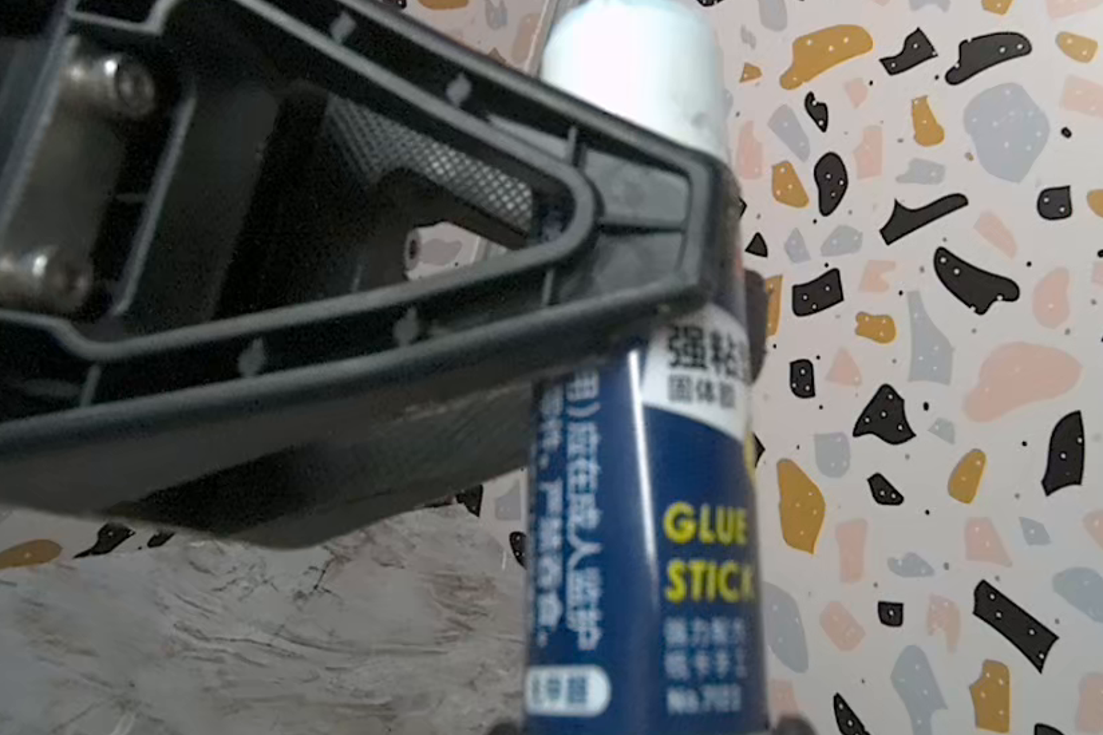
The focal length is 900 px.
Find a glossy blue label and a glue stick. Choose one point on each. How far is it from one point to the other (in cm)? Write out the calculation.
Glossy blue label: at (637, 474), depth ~ 8.8 cm
Glue stick: at (647, 691), depth ~ 8.1 cm
Gap across the image ~ 1.7 cm
Depth gap = 8.8 - 8.1 = 0.7 cm
Distance = sqrt(gap across the image**2 + depth gap**2) = sqrt(1.7**2 + 0.7**2) = 1.8 cm
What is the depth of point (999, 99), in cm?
59.9
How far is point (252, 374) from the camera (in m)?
0.09
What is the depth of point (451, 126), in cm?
9.7
